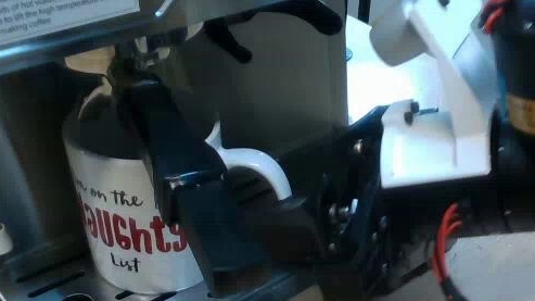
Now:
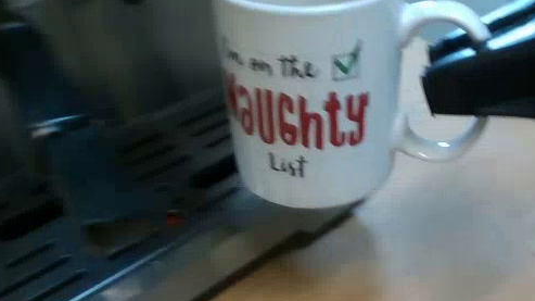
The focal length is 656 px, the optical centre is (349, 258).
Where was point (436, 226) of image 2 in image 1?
[518, 279]
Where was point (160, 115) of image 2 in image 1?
hidden
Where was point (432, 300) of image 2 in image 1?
out of view
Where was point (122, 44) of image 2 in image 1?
[228, 97]
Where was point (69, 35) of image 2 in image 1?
[184, 89]
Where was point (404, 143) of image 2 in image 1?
hidden
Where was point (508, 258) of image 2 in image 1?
out of view
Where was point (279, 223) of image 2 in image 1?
hidden
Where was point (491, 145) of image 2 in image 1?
out of view
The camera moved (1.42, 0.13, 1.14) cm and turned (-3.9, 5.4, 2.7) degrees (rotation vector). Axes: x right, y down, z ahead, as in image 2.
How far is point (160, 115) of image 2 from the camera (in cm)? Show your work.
Same point in image 1: hidden, so can't triangulate
Estimated depth ≈ 46.8 cm
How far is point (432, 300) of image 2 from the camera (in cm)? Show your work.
Same point in image 1: out of view, so can't triangulate
Estimated depth ≈ 45.1 cm
